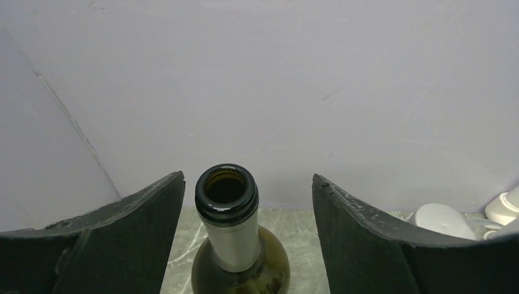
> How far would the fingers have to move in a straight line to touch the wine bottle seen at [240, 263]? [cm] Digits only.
5
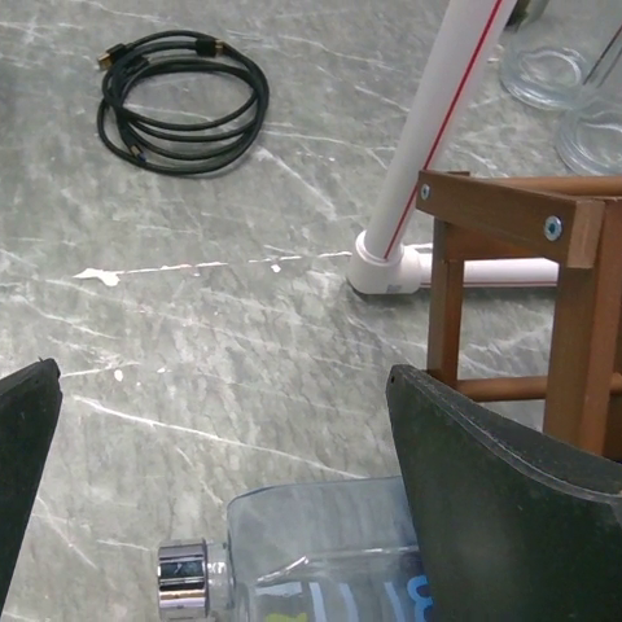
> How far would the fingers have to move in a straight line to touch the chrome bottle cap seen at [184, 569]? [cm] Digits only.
14
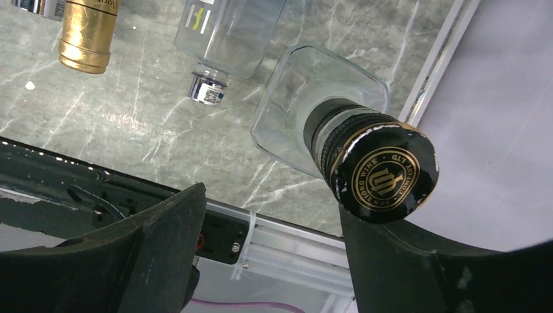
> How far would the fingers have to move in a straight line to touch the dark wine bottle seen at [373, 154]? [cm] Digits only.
9
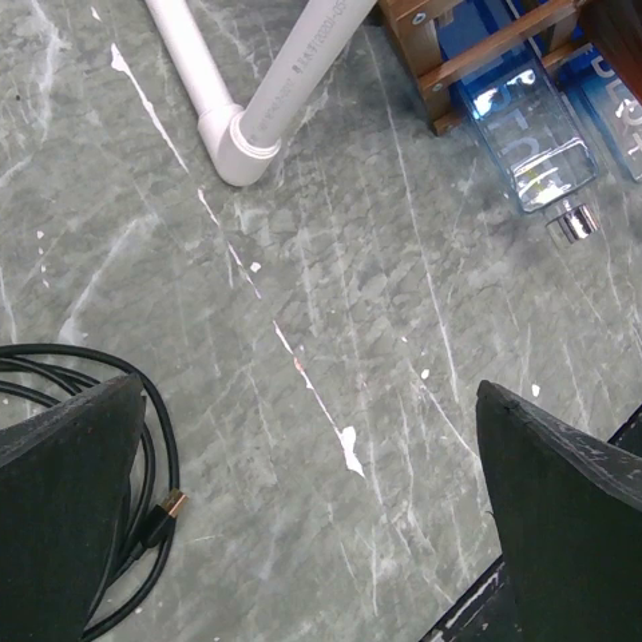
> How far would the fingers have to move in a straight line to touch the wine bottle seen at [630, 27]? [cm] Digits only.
40
